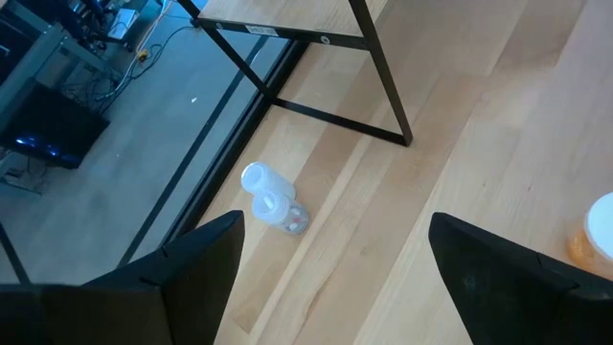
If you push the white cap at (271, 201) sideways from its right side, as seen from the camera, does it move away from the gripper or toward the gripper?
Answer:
Away from the gripper.
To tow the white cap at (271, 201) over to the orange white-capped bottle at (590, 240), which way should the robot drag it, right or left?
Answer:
Right.
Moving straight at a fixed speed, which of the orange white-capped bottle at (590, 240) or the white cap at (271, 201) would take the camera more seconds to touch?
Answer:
The white cap.
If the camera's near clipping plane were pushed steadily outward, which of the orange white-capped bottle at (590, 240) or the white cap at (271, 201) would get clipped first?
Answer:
The orange white-capped bottle.
